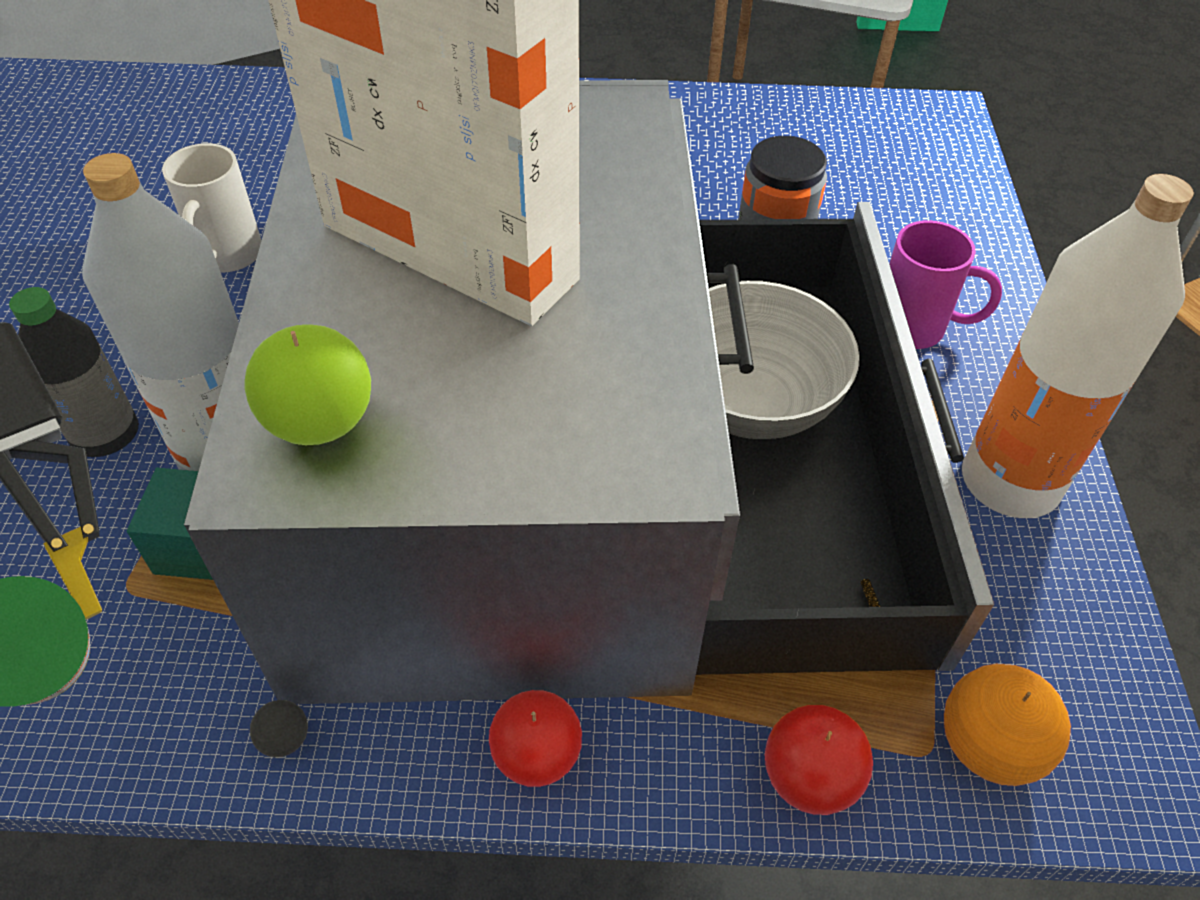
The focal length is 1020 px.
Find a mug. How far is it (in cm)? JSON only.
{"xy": [936, 286], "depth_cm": 94.4}
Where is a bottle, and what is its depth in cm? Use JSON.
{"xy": [75, 375], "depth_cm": 83.7}
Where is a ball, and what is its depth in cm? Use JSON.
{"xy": [278, 728], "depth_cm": 71.4}
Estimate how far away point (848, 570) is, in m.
0.833
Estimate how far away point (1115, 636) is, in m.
0.811
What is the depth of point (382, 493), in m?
0.604
